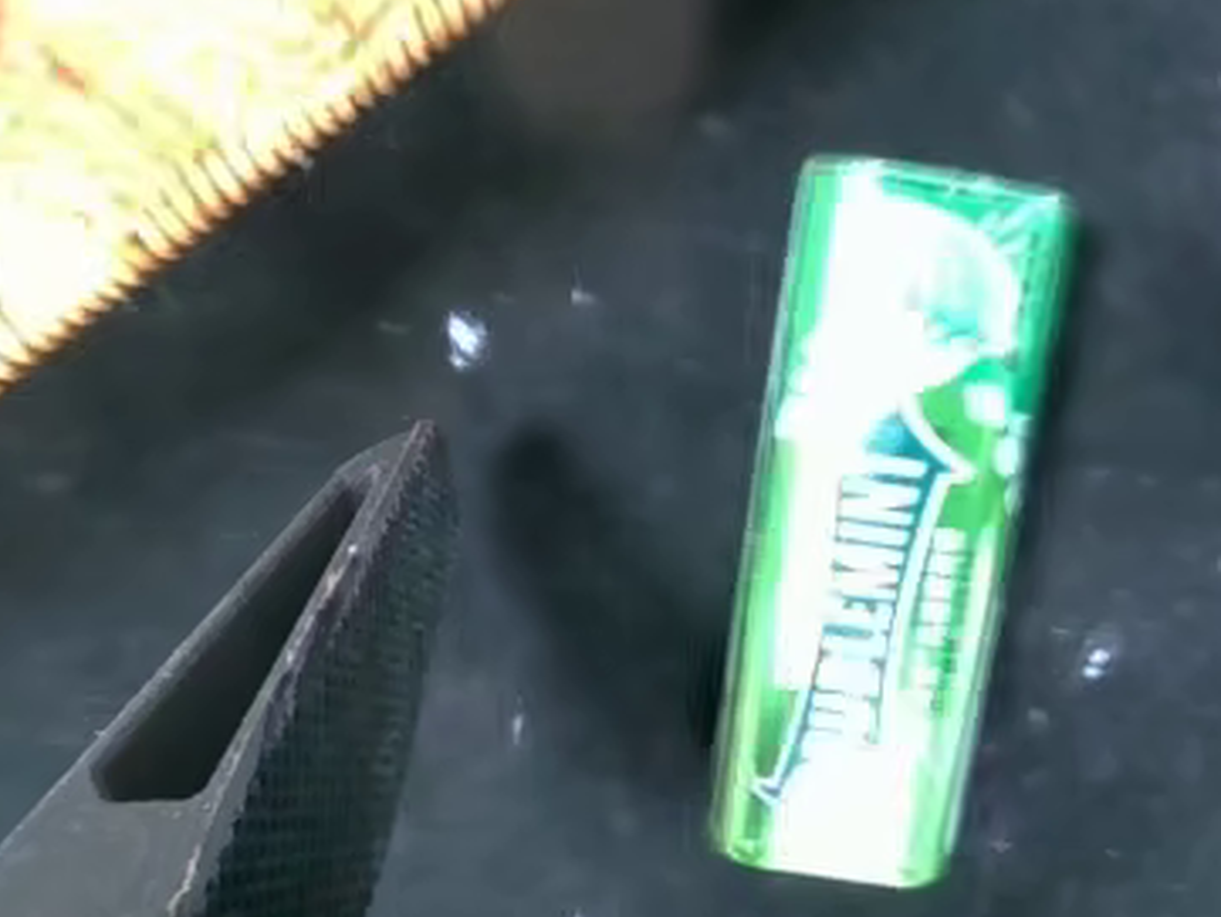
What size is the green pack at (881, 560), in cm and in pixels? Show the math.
Actual span: about 8.0 cm
Edge pixels: (832, 877), (942, 171)
Span in pixels = sqrt((942 - 832)^2 + (877 - 171)^2) = 715 px
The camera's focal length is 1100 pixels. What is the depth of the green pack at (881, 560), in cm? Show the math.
Distance from the camera = focal length * actual span / span in pixels = 1100 * 8.0 / 715 = 12.3 cm
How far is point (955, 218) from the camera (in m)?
0.12
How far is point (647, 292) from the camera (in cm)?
13.5
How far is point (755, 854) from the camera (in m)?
0.13
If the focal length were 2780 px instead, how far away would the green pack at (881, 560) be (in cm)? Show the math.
Distance from the camera = focal length * actual span / span in pixels = 2780 * 8.0 / 715 = 31.1 cm
